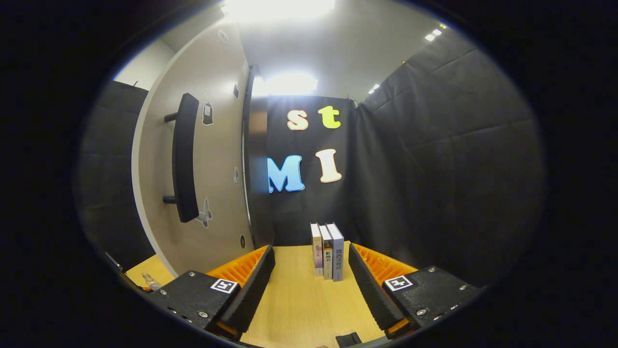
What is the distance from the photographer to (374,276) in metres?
0.08

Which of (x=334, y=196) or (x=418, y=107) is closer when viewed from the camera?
(x=418, y=107)

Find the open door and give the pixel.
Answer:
(212,174)

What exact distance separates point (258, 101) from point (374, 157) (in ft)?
2.71

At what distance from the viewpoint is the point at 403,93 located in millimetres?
622

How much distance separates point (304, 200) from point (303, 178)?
17.9 centimetres

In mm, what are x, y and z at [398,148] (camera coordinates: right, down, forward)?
(489, -182, 743)

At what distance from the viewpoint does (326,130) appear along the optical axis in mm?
1202

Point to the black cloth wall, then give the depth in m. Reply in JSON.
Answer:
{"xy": [435, 159], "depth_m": 0.491}

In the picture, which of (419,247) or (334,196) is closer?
(419,247)

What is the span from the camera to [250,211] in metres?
0.41

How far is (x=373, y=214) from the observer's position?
90.3cm

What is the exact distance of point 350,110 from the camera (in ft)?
4.20

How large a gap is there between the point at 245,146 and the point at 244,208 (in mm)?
193

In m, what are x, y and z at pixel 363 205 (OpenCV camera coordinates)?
(0.356, 0.211, 0.975)

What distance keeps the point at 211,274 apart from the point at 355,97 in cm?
168.8

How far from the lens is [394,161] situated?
0.79 metres

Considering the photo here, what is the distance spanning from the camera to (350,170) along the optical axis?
112.4 centimetres
